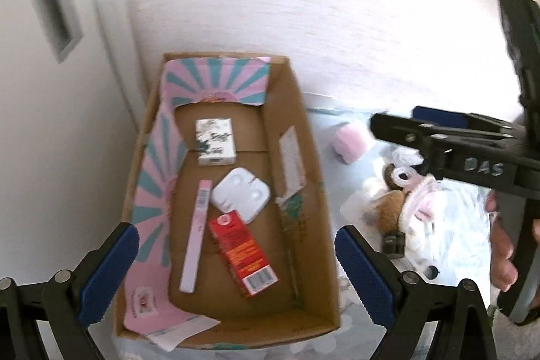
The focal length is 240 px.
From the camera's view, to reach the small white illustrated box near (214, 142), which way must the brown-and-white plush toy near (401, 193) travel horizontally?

Left.

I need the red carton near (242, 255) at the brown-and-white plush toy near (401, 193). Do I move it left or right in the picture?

Right.

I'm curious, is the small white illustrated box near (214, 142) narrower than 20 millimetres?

No.

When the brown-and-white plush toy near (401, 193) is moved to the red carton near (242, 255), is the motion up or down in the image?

Down.

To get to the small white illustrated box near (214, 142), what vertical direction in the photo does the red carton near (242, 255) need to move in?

Up.

